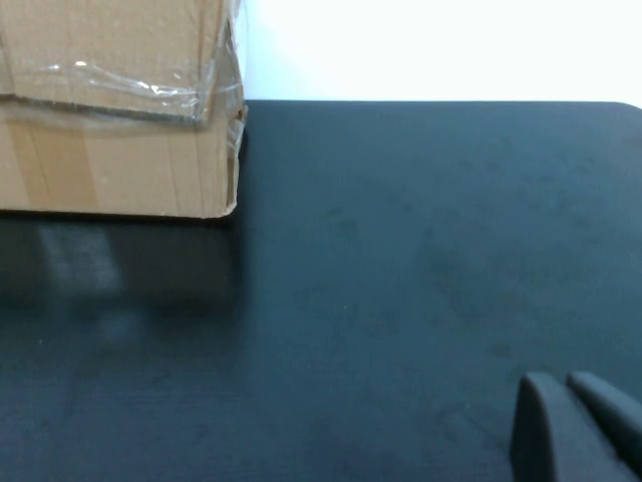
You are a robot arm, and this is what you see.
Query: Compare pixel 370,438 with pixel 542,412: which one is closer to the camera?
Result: Closer: pixel 542,412
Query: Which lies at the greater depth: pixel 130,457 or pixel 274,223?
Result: That would be pixel 274,223.
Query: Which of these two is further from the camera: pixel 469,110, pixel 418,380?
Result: Pixel 469,110, I'd say.
